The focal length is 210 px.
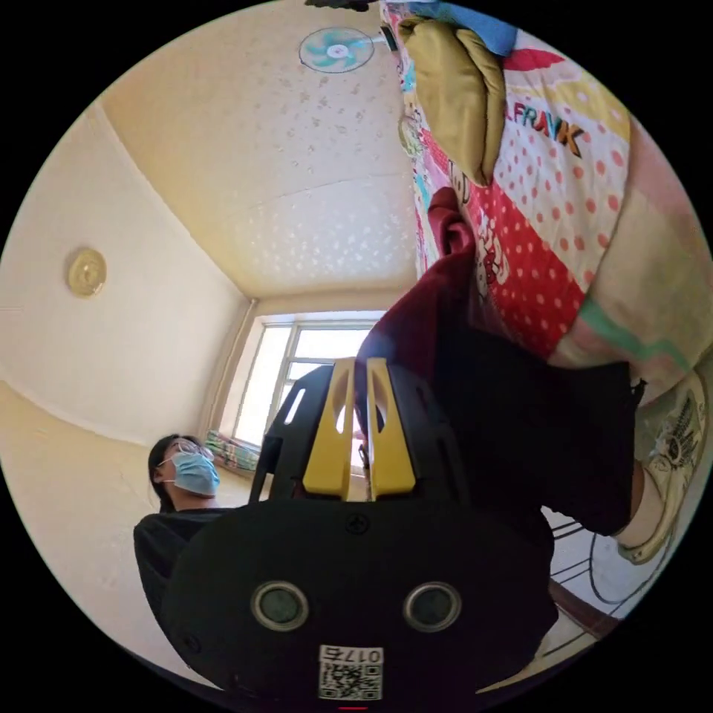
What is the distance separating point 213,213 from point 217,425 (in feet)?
8.207

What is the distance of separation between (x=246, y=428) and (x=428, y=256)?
282.8 centimetres

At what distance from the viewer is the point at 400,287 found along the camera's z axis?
2441 millimetres

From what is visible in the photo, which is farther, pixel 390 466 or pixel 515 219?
pixel 515 219

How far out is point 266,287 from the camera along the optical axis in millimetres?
2740

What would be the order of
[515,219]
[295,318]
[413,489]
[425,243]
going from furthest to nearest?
[295,318]
[425,243]
[515,219]
[413,489]

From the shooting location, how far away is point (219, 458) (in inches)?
79.02

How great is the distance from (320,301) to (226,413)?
1.950 m

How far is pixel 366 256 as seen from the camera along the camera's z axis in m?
2.084

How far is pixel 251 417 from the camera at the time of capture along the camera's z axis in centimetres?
255.5

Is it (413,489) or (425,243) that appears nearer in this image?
(413,489)

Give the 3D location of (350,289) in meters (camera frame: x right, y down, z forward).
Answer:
(-0.090, -0.975, 2.627)

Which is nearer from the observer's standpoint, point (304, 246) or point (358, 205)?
point (358, 205)

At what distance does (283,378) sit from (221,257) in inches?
72.15

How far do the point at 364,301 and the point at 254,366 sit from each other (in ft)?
6.061

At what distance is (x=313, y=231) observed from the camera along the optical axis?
6.013ft

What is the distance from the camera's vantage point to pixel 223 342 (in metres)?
2.658

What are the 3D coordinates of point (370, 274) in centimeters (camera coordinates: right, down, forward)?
(15.6, -105.4, 232.7)

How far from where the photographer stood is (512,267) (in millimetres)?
173

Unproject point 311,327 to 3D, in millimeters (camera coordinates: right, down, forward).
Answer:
(-657, -519, 2886)

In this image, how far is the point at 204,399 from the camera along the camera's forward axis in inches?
92.36

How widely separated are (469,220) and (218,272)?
3.169 meters

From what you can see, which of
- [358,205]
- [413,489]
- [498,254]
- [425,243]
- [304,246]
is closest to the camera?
[413,489]
